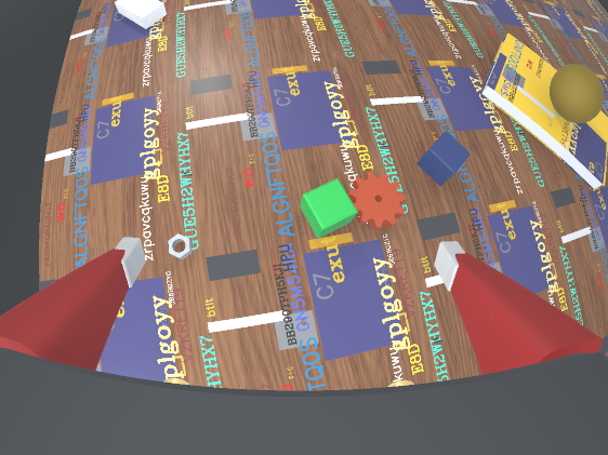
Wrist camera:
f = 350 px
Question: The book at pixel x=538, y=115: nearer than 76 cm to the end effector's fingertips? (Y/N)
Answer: Y

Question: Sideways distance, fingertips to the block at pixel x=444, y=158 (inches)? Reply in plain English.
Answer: With respect to the gripper tips, the lateral displacement of the block at pixel x=444, y=158 is 5 in to the right.

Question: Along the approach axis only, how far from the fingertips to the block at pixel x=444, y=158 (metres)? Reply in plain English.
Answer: The along-axis distance from the fingertips to the block at pixel x=444, y=158 works out to 0.16 m.

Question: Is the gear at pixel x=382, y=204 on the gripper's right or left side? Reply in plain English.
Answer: The lateral correction needed for the gear at pixel x=382, y=204 is to the right.

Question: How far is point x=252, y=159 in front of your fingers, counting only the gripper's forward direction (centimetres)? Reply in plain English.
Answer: Projected onto the approach axis, the distance from the fingertips to point x=252, y=159 comes to 17 cm.

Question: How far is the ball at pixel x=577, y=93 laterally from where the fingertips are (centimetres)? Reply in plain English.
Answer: With respect to the gripper tips, the lateral displacement of the ball at pixel x=577, y=93 is 29 cm to the right.

